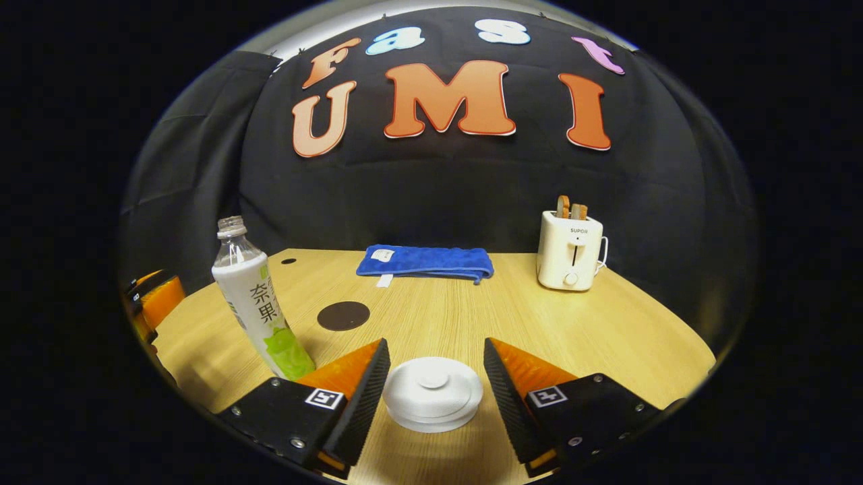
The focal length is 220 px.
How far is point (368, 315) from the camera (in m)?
0.361
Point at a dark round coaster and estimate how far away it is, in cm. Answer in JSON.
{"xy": [343, 316], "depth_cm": 35.3}
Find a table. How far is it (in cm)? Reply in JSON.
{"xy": [606, 323], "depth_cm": 26.4}
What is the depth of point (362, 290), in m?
0.465
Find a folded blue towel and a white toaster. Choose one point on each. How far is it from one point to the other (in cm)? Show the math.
Folded blue towel: at (425, 261), depth ≈ 57.3 cm
White toaster: at (570, 250), depth ≈ 38.4 cm
Gap in the image plane ≈ 30.8 cm
Depth gap = 57.3 - 38.4 = 18.9 cm
Distance = sqrt(gap in the image plane^2 + depth gap^2) = sqrt(30.8^2 + 18.9^2) = 36.1 cm
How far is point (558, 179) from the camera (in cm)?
54.7
